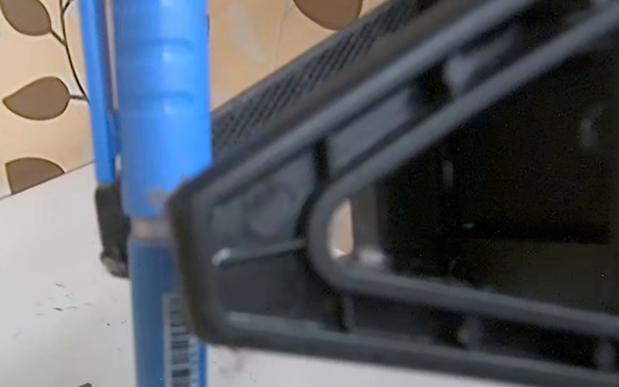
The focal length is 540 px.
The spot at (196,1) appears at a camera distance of 70 mm.
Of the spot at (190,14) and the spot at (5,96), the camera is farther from the spot at (5,96).
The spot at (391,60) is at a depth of 58 mm.
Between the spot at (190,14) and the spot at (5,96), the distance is 682 mm.
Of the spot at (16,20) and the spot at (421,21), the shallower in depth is the spot at (421,21).
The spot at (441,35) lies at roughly 59 mm from the camera.
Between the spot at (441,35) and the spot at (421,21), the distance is 4 mm.
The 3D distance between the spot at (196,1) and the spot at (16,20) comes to 677 mm.
